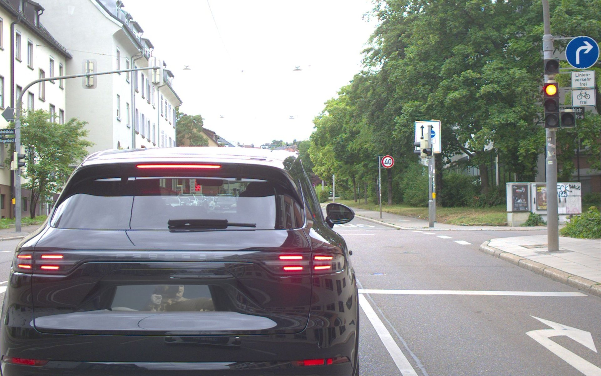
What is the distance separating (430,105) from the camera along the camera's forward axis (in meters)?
43.7

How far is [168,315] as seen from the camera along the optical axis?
5254mm

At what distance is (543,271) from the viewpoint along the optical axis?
17078mm

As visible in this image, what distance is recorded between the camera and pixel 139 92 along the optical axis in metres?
76.3

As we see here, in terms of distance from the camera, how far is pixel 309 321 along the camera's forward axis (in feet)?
17.5

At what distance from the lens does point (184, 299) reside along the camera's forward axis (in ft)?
17.3

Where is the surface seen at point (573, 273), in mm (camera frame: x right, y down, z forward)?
(4109, 1316, 16023)

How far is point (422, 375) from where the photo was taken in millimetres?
8198

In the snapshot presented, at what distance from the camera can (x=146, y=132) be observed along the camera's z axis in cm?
7968

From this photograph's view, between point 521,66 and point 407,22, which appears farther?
point 407,22

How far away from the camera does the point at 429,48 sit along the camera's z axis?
44.2m

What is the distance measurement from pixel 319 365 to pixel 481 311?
7.13 metres

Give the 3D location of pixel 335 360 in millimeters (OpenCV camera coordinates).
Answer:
(183, 878, 5377)

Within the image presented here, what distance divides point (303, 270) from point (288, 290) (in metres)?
0.13

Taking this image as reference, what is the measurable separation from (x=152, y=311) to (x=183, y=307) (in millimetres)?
161

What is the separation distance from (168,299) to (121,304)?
1.05 feet

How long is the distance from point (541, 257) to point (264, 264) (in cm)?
1398

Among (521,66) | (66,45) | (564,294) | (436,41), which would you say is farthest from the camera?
(66,45)

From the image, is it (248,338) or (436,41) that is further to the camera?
(436,41)

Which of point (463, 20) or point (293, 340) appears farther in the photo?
point (463, 20)

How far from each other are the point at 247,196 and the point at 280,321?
25.8 inches

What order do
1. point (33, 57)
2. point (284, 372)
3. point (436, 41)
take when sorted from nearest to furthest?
point (284, 372) → point (436, 41) → point (33, 57)

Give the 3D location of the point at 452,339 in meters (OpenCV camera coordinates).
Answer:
(1.44, 1.45, 10.05)
